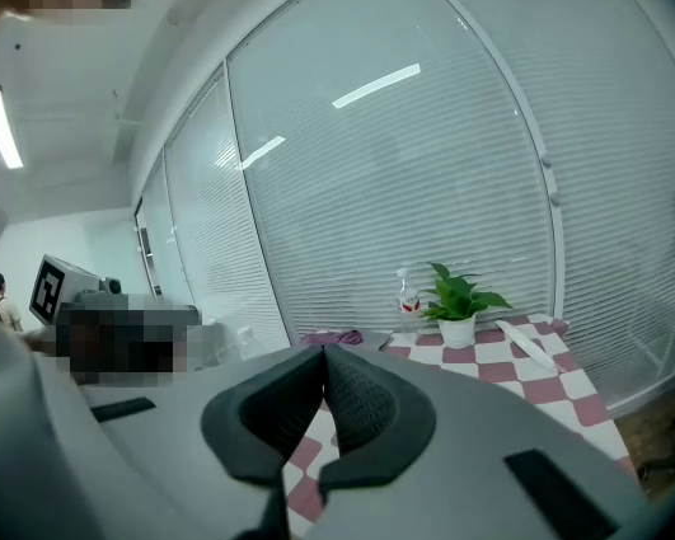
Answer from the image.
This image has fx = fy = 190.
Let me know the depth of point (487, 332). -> The camera is 19.0 in from point (487, 332).
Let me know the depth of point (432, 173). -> The camera is 20.1 in from point (432, 173).
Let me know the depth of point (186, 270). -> The camera is 54.4 in from point (186, 270).
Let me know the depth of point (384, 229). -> The camera is 24.7 in from point (384, 229).
